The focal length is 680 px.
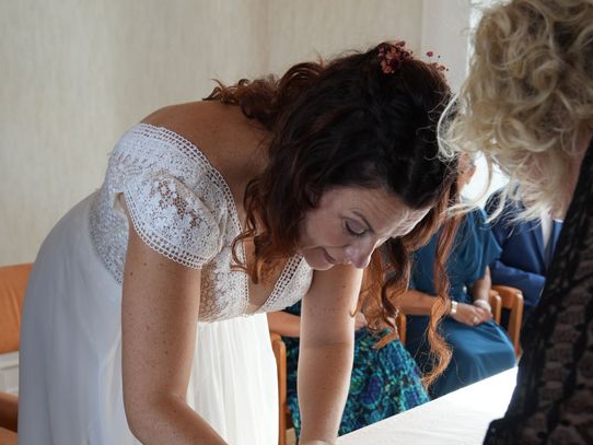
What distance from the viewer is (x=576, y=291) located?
568 millimetres

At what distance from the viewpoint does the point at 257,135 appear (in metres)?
1.15

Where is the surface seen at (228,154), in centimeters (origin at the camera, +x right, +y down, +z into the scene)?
(-11, -11, 113)

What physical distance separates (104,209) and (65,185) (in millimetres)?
2105

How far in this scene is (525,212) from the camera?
0.89 metres

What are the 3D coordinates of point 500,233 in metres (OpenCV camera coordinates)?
(1.07, 0.06, 3.54)

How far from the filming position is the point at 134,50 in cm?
334

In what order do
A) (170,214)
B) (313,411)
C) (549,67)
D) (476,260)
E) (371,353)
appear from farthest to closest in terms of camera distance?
1. (476,260)
2. (371,353)
3. (313,411)
4. (170,214)
5. (549,67)

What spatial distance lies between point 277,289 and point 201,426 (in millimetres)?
353

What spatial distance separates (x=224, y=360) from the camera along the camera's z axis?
1.44 metres

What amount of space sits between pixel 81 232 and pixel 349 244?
1.82 feet

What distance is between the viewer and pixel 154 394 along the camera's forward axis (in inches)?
40.6

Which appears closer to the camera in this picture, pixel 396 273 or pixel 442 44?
pixel 396 273

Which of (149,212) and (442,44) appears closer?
(149,212)

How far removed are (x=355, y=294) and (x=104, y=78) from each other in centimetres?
228

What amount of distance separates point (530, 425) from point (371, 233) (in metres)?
0.56

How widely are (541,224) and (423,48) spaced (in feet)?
3.55

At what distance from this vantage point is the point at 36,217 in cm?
320

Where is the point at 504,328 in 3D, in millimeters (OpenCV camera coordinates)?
(1104, 562, 3573)

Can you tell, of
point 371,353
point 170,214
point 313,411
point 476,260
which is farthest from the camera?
point 476,260

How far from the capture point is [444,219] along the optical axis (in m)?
1.23

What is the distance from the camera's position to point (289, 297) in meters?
1.37

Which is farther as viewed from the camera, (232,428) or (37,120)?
(37,120)
